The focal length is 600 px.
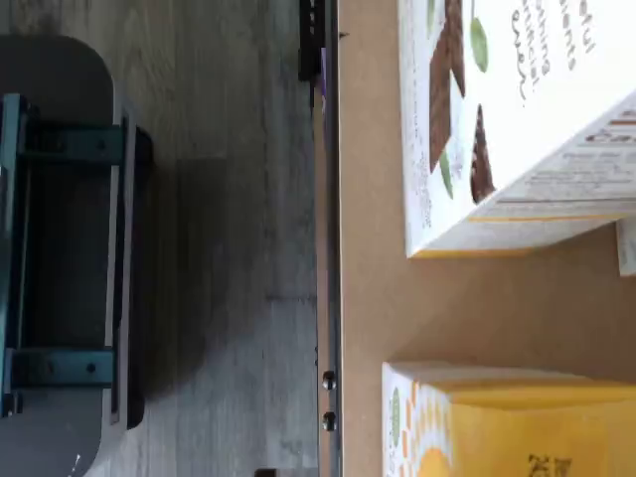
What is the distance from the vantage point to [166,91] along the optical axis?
3.361 ft

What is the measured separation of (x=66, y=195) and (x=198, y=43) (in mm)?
486

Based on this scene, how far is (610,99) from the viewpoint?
86 mm

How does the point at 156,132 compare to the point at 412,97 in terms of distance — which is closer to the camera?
the point at 412,97

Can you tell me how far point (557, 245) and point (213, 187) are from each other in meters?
0.798

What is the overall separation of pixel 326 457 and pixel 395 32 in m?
0.734

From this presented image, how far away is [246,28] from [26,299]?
24.90 inches

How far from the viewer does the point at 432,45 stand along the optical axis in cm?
19.1

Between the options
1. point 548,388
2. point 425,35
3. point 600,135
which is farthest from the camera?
point 425,35

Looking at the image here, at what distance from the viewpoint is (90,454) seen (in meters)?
0.623

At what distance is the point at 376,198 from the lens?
270 millimetres

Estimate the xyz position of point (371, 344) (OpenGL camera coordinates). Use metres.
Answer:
(0.019, -0.041, -0.261)

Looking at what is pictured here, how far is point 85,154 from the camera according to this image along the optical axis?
2.095 ft

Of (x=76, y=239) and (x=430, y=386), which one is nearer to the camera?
(x=430, y=386)

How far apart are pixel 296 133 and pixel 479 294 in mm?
796

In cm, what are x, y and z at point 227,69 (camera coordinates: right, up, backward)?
(-17.1, 31.0, -103.4)

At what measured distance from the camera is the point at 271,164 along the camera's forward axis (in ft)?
3.318

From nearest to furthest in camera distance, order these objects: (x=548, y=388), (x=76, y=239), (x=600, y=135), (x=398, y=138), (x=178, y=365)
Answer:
(x=600, y=135) < (x=548, y=388) < (x=398, y=138) < (x=76, y=239) < (x=178, y=365)

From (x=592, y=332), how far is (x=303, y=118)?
32.29 inches

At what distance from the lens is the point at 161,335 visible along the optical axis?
96.4 cm

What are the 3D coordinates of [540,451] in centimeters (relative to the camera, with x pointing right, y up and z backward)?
(4.4, -4.1, -12.3)

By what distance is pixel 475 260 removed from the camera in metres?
0.266
